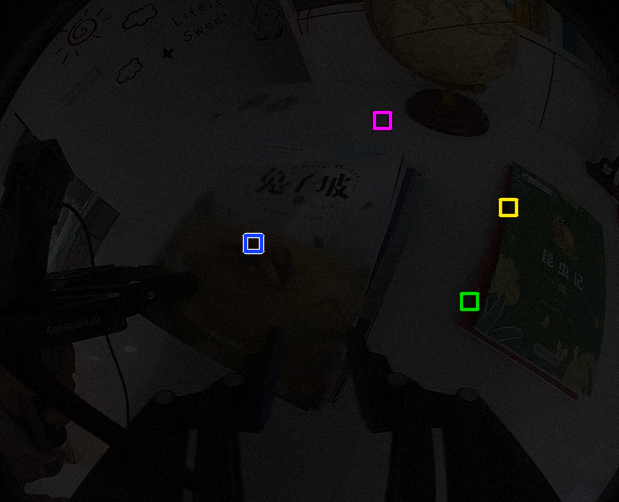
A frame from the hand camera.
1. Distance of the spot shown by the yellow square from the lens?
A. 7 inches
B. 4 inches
A
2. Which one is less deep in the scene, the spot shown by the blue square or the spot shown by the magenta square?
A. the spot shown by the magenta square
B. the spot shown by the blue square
B
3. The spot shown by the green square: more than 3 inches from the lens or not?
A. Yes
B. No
A
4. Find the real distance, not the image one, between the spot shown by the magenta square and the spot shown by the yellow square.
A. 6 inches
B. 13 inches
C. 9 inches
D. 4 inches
C
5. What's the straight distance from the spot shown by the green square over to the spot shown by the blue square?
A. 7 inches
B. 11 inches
A
